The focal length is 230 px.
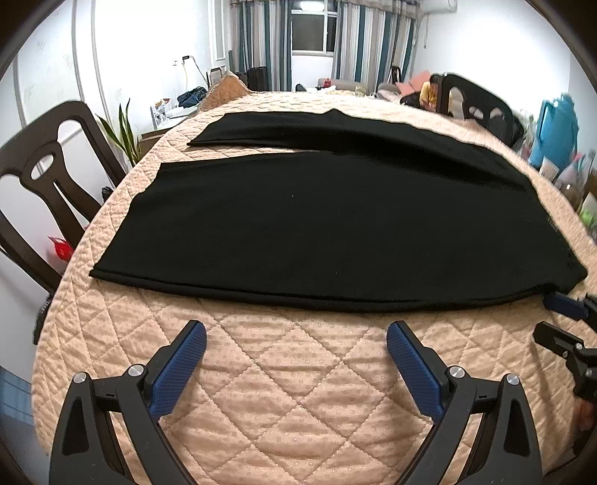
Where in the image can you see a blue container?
[555, 131]

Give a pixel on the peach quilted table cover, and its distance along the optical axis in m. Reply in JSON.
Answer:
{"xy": [299, 373], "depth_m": 0.102}

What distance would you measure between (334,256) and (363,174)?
0.374 feet

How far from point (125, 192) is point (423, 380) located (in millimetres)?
300

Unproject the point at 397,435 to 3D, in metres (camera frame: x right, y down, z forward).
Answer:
(0.050, 0.087, 0.078)

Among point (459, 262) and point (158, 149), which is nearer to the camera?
point (459, 262)

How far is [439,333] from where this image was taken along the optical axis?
4.43 inches

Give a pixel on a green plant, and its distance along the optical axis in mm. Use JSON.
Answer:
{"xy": [125, 134], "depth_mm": 1059}

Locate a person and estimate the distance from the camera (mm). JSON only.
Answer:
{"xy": [428, 93], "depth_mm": 1537}

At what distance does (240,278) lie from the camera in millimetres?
133

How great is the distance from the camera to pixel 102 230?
0.532 ft

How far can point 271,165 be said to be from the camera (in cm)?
21.7

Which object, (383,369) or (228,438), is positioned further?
(383,369)

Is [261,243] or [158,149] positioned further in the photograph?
[158,149]

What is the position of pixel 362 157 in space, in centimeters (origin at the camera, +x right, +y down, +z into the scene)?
(7.5, -11.0, 23.3)

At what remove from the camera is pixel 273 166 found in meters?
0.215

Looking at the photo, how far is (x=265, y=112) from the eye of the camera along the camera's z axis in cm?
34.7

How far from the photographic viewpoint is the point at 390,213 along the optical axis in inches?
6.80

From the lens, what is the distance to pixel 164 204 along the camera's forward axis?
18.0cm

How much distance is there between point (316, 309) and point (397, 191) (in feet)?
0.469

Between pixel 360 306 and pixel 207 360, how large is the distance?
0.087 m
